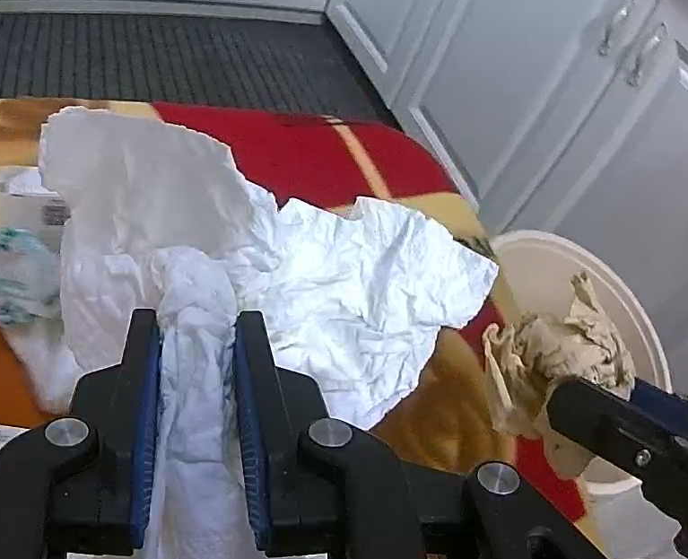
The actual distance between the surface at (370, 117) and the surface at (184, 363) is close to 51.1 in.
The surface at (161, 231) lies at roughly 4.8 in from the camera.
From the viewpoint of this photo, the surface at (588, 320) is 7.2 in away.
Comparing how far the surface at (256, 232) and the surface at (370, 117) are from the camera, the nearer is the surface at (256, 232).
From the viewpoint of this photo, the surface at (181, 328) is 4.2 in away.
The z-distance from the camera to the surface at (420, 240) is 5.9 in.
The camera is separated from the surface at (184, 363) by 4.1 in.
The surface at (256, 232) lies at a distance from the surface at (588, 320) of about 4.9 in.
